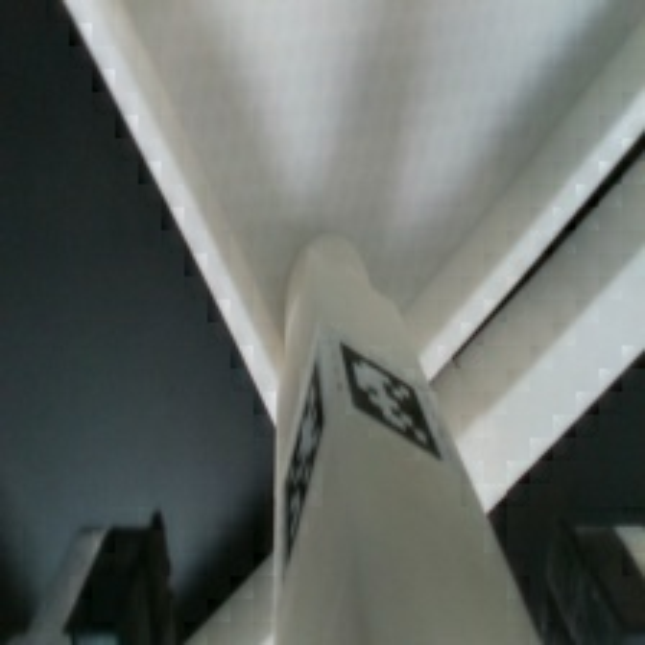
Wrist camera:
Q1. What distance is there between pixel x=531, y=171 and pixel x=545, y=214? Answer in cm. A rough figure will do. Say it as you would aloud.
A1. two centimetres

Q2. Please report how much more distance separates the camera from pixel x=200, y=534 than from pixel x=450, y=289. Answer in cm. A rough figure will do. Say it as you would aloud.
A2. three centimetres

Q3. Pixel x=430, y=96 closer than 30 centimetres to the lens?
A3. yep

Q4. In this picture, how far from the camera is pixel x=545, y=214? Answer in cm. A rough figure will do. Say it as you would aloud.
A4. fifteen centimetres

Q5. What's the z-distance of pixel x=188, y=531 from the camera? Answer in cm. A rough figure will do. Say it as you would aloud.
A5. nineteen centimetres

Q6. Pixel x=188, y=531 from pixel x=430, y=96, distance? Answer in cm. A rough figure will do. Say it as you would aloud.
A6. fourteen centimetres

